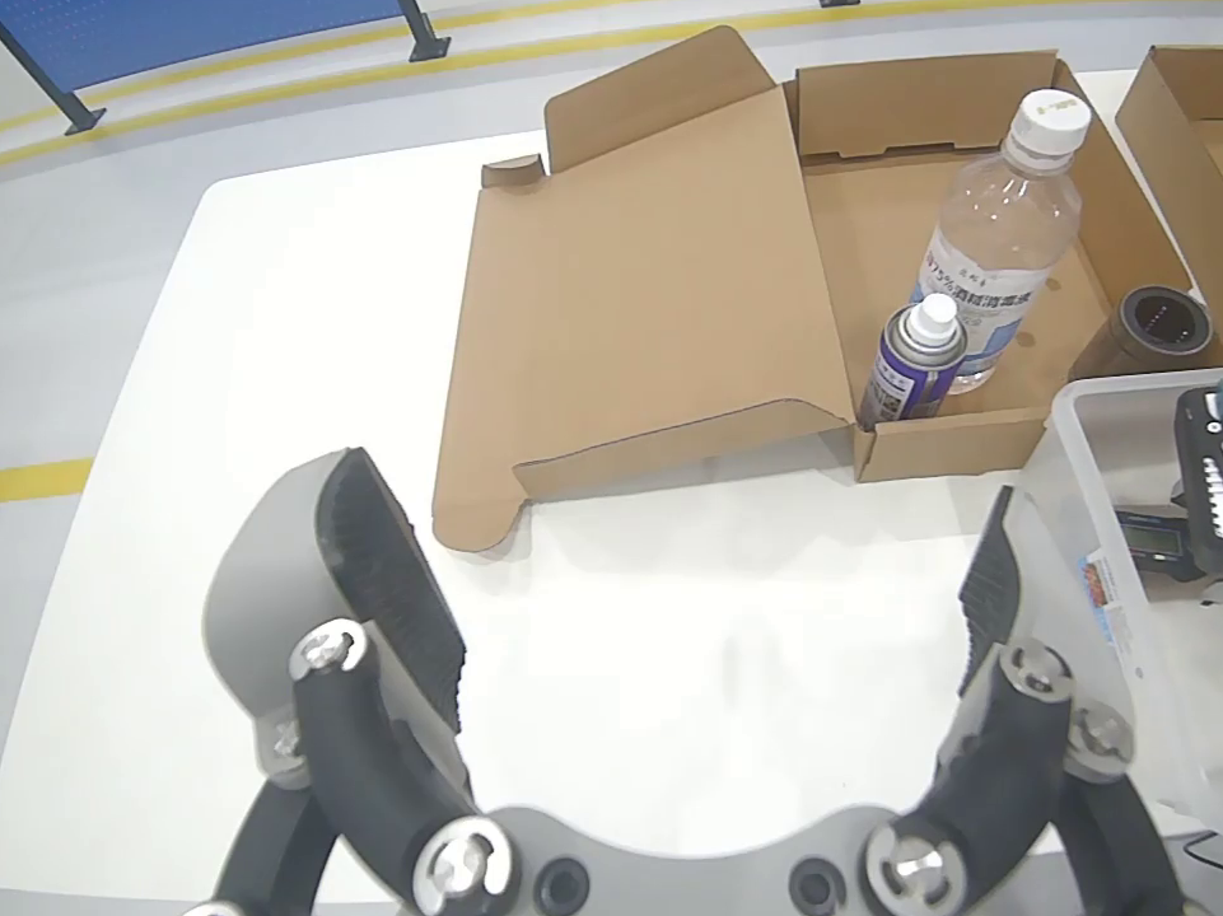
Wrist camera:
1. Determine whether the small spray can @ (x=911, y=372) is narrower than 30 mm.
no
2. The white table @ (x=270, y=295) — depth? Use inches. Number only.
19.9
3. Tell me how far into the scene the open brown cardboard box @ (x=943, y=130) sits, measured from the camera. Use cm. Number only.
48.9
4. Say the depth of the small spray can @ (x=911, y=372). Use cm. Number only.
31.6
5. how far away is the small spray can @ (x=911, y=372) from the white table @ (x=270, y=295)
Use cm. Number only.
51.9
